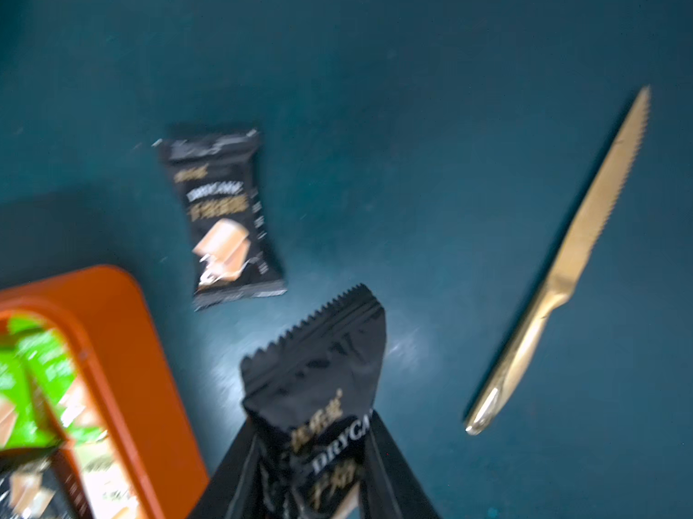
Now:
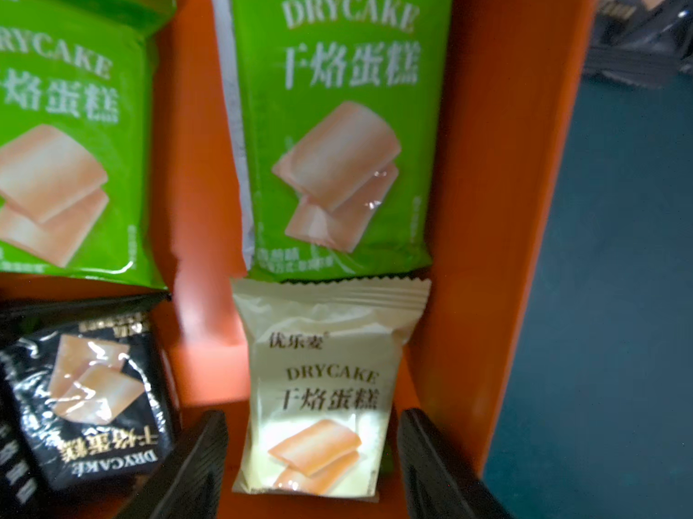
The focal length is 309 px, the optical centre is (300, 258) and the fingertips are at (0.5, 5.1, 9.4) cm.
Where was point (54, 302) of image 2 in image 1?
[10, 456]
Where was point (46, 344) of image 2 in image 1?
[4, 479]
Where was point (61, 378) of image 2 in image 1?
[14, 495]
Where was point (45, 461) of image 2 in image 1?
out of view
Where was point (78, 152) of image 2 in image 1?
[2, 400]
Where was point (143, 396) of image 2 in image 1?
[52, 500]
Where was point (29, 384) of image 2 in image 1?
[0, 499]
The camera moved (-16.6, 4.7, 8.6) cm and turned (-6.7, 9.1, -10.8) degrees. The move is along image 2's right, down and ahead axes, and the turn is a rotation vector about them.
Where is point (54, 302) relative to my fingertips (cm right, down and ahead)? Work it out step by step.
Same point in image 1: (10, 456)
Lens distortion: small
With the camera's turn undone = (10, 456) rotated by (6.7, -9.1, 10.8) degrees = (-111, 372)
Parallax in x = -111 - 54 = -165 px
Pixels from centre = -111 - 300 = -411 px
Depth = (focal length * move right - pixels from centre * move ahead) / parallax = (309 * (-16.6) - (-411) * 8.6) / (-165) = (-5129.4 - (-3534.6)) / (-165) = -1594.8 / (-165) = 9.7 cm
Right of the camera = (x - centre x) * depth / focal length = (54 - 300) * 9.7 / 309 = -7.7 cm
Down from the camera = (y - centre y) * depth / focal length = (302 - 258) * 9.7 / 309 = 1.4 cm
Offset = (right, down, depth) - fingertips = (-7.7, 1.4, 9.7) - (0.5, 5.1, 9.4) = (-8.2, -3.7, 0.3) cm
Between the fingers? no
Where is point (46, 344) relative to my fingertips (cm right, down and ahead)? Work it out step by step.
Same point in image 1: (4, 479)
Lens distortion: small
With the camera's turn undone = (4, 479) rotated by (6.7, -9.1, 10.8) degrees = (-121, 396)
Parallax in x = -121 - 46 = -167 px
Pixels from centre = -121 - 300 = -421 px
Depth = (focal length * move right - pixels from centre * move ahead) / parallax = (309 * (-16.6) - (-421) * 8.6) / (-167) = (-5129.4 - (-3620.6)) / (-167) = -1508.8 / (-167) = 9.0 cm
Right of the camera = (x - centre x) * depth / focal length = (46 - 300) * 9.0 / 309 = -7.4 cm
Down from the camera = (y - centre y) * depth / focal length = (344 - 258) * 9.0 / 309 = 2.5 cm
Offset = (right, down, depth) - fingertips = (-7.4, 2.5, 9.0) - (0.5, 5.1, 9.4) = (-7.9, -2.6, -0.4) cm
Between the fingers? no
